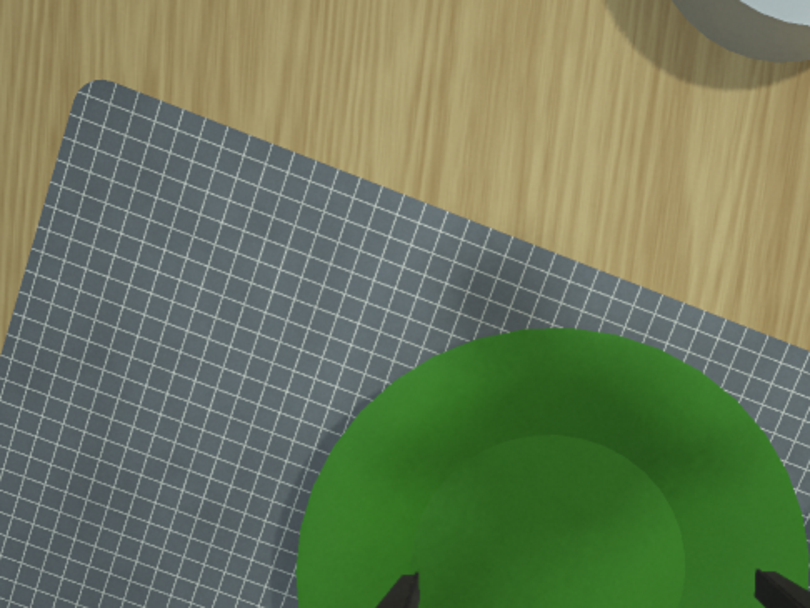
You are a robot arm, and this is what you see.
Prompt: whats the distance to the plate seen at (559, 560) from the gripper fingers
Response: about 10.8 cm

Prompt: Are my finger tips less than 22 cm off from the surface at (552, 279)? Answer yes or no.
Response: yes

Prompt: sideways offset the surface at (52, 140) vs gripper
Response: left by 19.0 cm

Prompt: Need the left-right offset of the surface at (657, 84) wrt the fingertips.
Response: right by 4.4 cm

Prompt: how much further forward from the jaw tips to the surface at (657, 84)
Response: about 10.9 cm

Prompt: How much farther forward along the gripper's pointing direction is the surface at (52, 140) than the fingertips?
Response: about 10.8 cm

Prompt: Report the surface at (52, 140)'s offset above or below the gripper's aim line in the gripper's own frame.
Response: up by 12.5 cm

